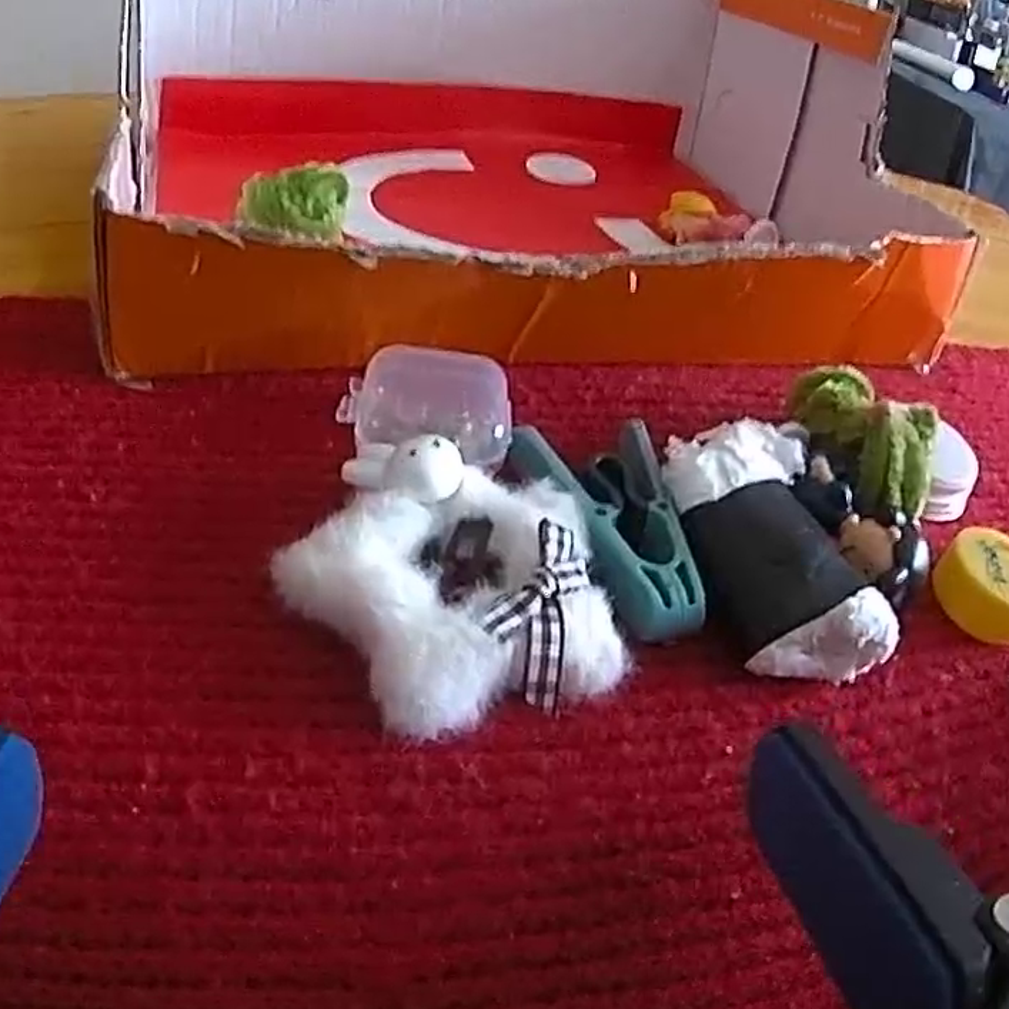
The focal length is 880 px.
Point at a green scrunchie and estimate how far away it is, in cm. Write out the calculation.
Location: (297, 197)
Opposite edges: (242, 194), (346, 205)
Apparent size = sqrt((346 - 242)^2 + (205 - 194)^2) = 105 px
Real size: about 3.2 cm
Distance from the camera = focal length * real size / apparent size = 880 * 3.2 / 105 = 26.8 cm
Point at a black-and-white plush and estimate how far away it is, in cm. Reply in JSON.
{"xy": [782, 561], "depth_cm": 15.9}
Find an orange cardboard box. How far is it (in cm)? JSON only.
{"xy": [534, 313], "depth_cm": 21.3}
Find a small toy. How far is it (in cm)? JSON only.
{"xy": [698, 219], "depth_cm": 30.6}
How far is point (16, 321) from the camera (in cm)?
23.2
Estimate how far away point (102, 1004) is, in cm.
10.0
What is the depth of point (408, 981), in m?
0.109
